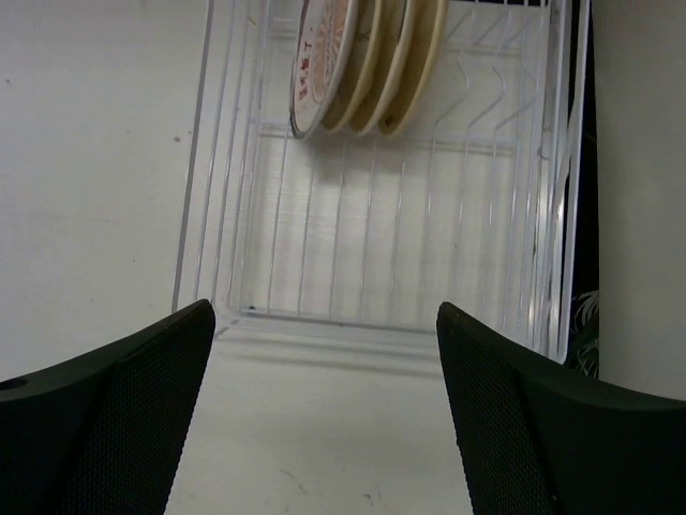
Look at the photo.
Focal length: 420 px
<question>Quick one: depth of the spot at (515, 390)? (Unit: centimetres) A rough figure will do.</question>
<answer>~8 cm</answer>
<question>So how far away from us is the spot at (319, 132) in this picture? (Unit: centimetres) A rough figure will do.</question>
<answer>~45 cm</answer>
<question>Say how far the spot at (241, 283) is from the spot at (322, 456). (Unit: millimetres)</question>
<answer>~197 mm</answer>
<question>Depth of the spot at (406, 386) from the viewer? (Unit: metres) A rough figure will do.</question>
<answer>~0.43 m</answer>
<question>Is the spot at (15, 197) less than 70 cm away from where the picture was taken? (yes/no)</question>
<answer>yes</answer>
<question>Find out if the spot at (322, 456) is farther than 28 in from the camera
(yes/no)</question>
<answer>no</answer>
